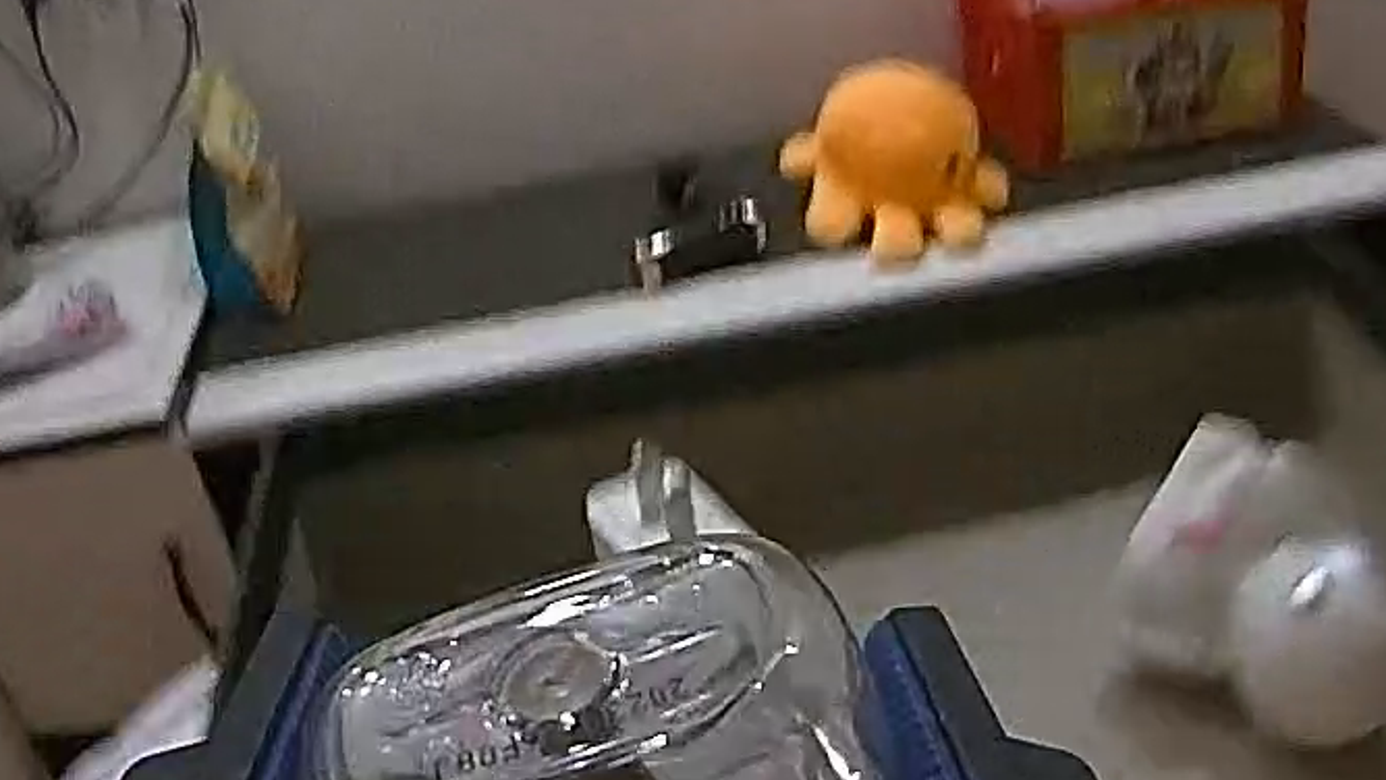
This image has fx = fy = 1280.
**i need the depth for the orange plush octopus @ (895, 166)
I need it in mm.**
1039 millimeters

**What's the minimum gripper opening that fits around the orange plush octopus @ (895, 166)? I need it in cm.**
16 centimeters

